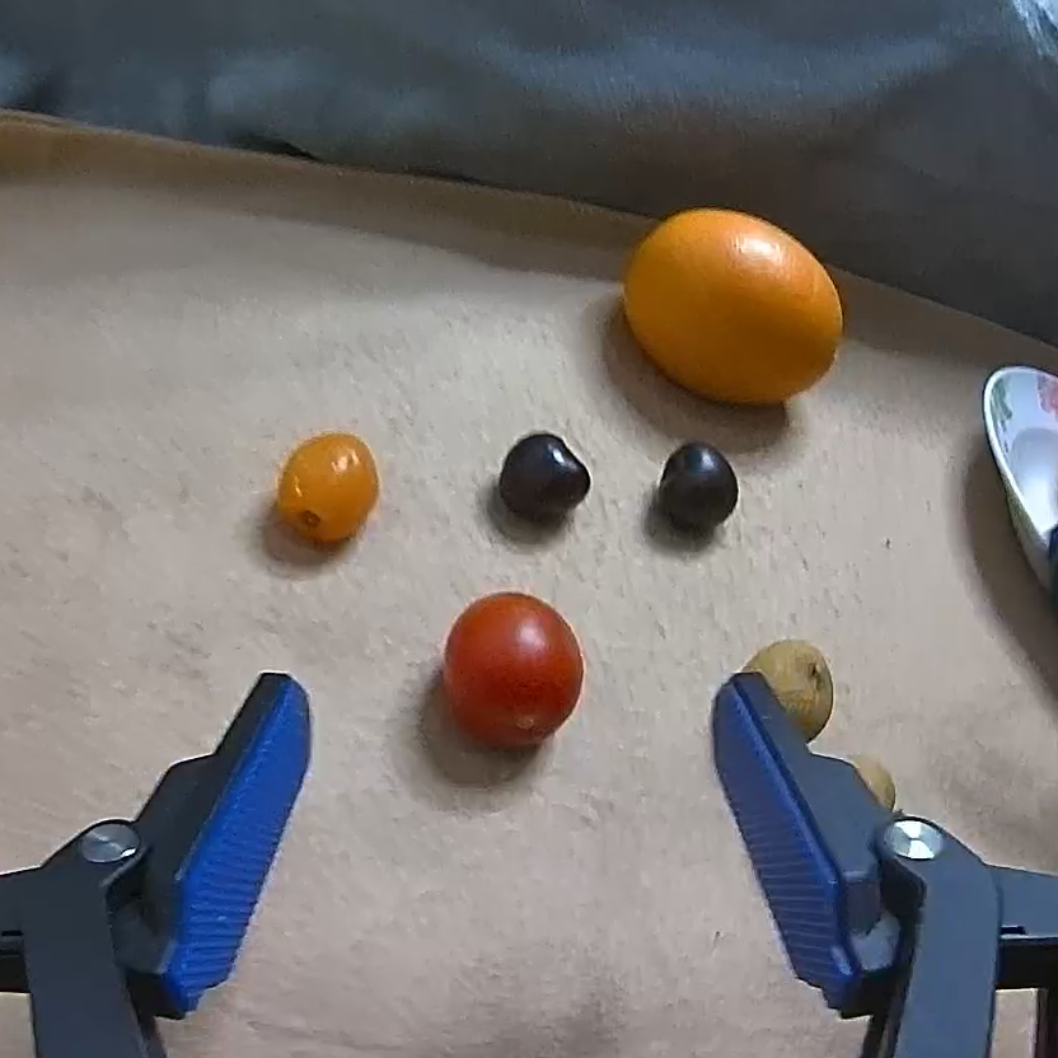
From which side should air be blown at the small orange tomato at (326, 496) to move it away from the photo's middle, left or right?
Right.
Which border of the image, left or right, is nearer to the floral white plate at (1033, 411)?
Right.
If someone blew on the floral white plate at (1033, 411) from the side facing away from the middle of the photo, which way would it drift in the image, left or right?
Left.
